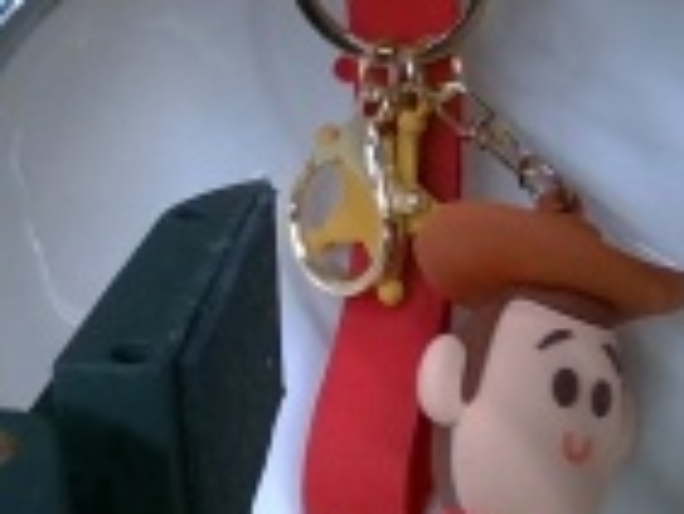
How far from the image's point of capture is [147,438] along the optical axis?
0.245ft

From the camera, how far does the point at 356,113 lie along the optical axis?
15.7 cm

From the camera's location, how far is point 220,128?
0.159 meters

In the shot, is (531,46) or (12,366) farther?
(531,46)

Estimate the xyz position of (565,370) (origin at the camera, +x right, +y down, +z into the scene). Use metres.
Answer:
(0.029, 0.015, 0.137)

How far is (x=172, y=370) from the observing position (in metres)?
0.075

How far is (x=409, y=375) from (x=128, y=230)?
0.145 ft

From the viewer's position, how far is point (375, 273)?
0.151m

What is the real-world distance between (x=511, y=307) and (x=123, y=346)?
7.6 centimetres

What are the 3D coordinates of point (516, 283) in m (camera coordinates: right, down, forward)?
(0.024, 0.004, 0.144)

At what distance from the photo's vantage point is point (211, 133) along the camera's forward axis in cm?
15.8

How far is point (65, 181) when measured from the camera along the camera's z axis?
5.49 inches

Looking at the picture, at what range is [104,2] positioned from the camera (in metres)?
0.137

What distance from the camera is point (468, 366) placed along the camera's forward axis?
0.143 metres

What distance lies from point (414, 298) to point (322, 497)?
3.1 cm

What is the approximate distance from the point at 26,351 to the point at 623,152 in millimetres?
86

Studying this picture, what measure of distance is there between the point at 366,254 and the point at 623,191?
39 mm

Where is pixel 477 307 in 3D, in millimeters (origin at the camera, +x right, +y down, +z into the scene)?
(19, 7, 148)
